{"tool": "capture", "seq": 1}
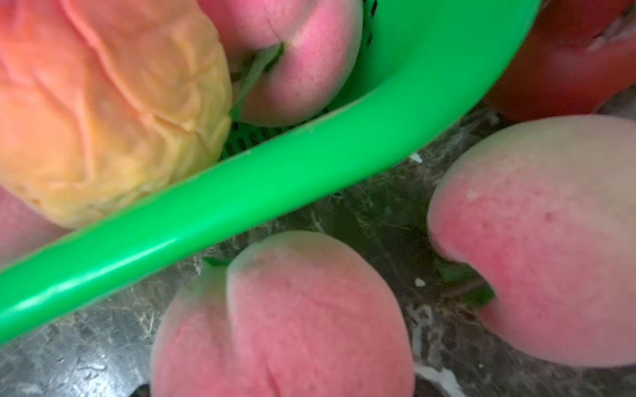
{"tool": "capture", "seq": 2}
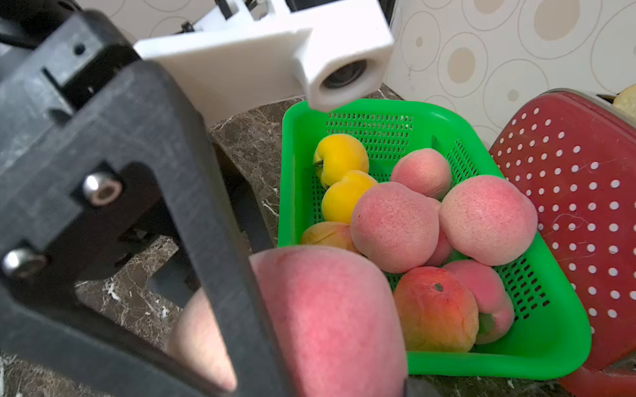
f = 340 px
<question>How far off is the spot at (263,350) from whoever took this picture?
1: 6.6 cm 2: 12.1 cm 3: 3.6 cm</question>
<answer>1: 6.6 cm</answer>
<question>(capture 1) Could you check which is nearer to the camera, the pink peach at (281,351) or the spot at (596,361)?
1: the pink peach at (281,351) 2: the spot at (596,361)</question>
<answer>1: the pink peach at (281,351)</answer>
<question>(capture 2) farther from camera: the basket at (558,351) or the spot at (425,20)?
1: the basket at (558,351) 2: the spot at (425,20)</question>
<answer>2: the spot at (425,20)</answer>
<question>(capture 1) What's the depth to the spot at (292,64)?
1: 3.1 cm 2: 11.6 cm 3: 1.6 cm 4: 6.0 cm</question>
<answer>2: 11.6 cm</answer>
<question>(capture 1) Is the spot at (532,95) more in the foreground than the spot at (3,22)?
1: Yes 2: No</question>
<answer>2: No</answer>
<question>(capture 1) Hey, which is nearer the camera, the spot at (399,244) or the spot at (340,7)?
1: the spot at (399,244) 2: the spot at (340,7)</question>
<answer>2: the spot at (340,7)</answer>
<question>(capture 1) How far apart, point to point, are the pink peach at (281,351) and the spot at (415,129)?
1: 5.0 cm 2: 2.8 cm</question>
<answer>1: 5.0 cm</answer>
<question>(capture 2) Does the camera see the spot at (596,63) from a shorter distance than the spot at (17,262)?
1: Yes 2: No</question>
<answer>2: No</answer>
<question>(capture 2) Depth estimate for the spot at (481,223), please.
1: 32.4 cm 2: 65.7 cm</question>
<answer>1: 32.4 cm</answer>
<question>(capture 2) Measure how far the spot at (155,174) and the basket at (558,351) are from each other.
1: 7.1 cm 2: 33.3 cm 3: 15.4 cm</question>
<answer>2: 33.3 cm</answer>
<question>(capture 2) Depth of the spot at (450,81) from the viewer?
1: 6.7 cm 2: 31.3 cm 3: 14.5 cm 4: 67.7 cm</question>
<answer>4: 67.7 cm</answer>
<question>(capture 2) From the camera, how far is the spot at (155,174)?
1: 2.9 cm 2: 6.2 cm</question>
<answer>2: 6.2 cm</answer>
